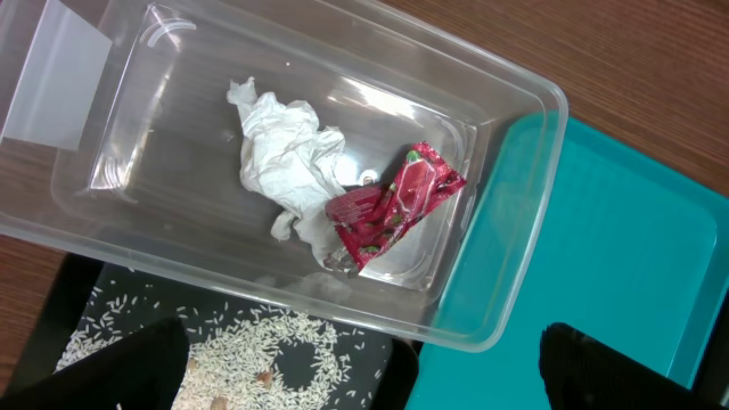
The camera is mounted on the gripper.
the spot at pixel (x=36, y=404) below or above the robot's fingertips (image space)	below
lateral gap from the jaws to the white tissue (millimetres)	left by 54
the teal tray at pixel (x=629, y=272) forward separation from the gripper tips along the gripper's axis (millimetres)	245
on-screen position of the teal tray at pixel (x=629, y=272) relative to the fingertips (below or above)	above
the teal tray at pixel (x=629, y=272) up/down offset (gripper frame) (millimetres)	down by 160
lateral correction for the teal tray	right
